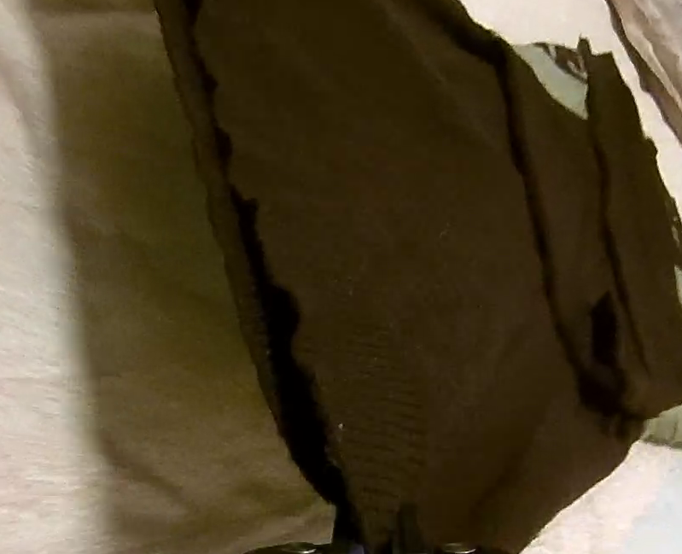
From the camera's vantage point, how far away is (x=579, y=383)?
0.37 meters

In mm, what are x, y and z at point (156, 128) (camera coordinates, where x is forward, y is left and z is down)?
(289, 87, -72)

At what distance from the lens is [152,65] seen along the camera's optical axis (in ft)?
0.98

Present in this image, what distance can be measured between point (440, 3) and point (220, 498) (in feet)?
1.05

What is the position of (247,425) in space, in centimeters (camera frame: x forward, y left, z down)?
(26.3, 4.0, 6.2)

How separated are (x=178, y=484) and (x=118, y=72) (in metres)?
0.19

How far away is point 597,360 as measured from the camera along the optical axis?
0.38 meters

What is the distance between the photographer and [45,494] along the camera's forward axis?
205 mm

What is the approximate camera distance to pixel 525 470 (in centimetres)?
31.4

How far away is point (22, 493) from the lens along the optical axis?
0.20 metres

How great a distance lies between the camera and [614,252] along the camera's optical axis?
40.4cm

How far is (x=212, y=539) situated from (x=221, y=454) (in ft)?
0.12

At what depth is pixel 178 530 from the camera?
229 millimetres

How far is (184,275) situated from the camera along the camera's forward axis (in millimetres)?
271

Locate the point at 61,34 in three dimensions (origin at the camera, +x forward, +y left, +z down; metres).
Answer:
(0.276, 0.136, -0.122)
